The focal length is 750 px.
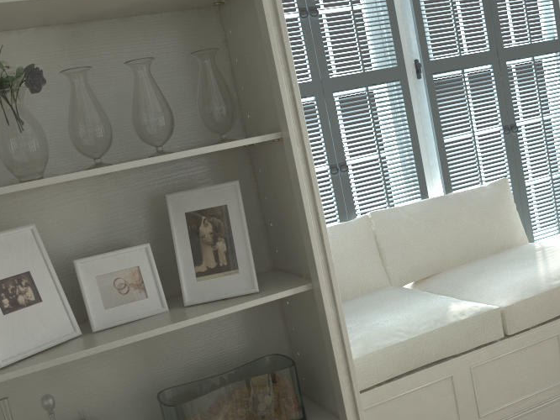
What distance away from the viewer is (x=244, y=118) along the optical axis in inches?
88.2

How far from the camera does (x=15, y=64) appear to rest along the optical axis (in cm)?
202

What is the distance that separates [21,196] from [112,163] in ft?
0.83

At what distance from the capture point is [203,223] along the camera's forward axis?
203 cm

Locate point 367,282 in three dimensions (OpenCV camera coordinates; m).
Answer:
(0.37, 0.31, 3.15)

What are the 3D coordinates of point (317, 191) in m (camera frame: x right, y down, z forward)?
(0.10, -0.05, 1.93)

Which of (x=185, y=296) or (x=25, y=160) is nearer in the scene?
(x=25, y=160)

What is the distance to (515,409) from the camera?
8.93 ft

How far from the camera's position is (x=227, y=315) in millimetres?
2247

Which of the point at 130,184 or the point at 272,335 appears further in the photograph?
the point at 272,335

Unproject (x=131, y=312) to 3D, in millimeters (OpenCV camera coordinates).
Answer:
(-387, 270, 1977)

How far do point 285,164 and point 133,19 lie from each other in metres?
0.59

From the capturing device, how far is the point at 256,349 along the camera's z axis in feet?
7.50

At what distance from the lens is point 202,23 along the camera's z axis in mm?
2200

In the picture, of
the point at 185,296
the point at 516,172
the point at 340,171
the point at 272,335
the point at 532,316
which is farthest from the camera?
the point at 516,172

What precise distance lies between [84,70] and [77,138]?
17 centimetres

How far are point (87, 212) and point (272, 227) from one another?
0.53 m

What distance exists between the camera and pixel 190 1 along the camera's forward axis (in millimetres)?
2068

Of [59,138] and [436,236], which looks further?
[436,236]

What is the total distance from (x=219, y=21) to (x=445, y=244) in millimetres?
1572

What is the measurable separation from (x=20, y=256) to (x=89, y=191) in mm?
289

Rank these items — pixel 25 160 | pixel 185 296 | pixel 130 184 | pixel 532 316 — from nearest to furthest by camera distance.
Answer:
pixel 25 160
pixel 185 296
pixel 130 184
pixel 532 316

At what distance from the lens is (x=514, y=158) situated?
3615 millimetres
